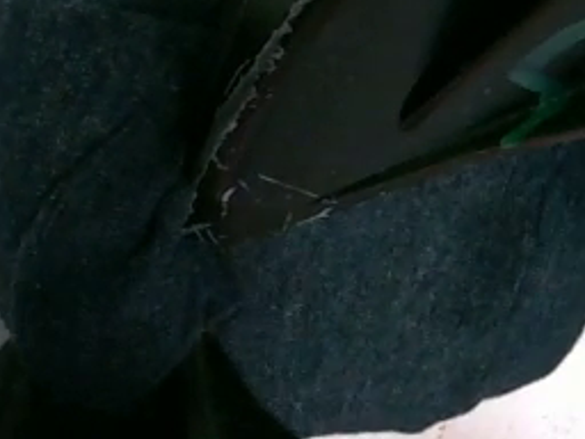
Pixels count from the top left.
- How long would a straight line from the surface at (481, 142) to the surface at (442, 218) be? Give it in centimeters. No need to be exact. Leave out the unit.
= 4
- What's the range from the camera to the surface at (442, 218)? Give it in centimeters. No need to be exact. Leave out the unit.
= 16
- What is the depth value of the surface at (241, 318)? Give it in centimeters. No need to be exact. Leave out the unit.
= 15
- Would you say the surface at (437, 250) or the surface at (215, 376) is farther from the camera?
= surface at (437, 250)
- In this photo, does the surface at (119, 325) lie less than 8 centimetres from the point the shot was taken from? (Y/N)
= N.
